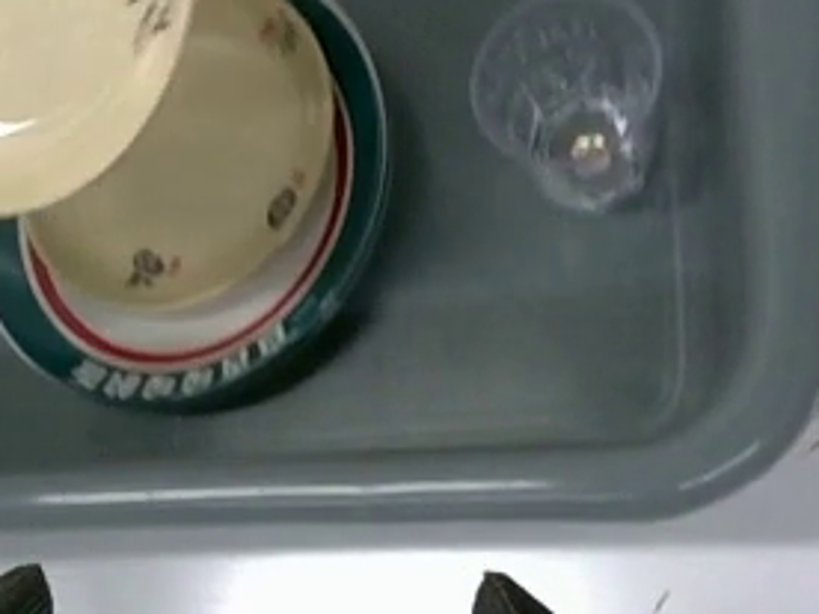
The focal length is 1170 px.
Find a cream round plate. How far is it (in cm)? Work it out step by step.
Location: (221, 176)
Edge pixels: (109, 297), (305, 25)
Size in the image = sqrt((305 - 109)^2 + (297 - 25)^2) = 335 px
True size ≈ 14.0 cm
Distance from the camera = focal length * true size / size in the image = 1170 * 14.0 / 335 = 48.9 cm
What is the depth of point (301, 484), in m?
0.332
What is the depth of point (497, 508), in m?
0.312
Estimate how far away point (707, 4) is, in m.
0.433
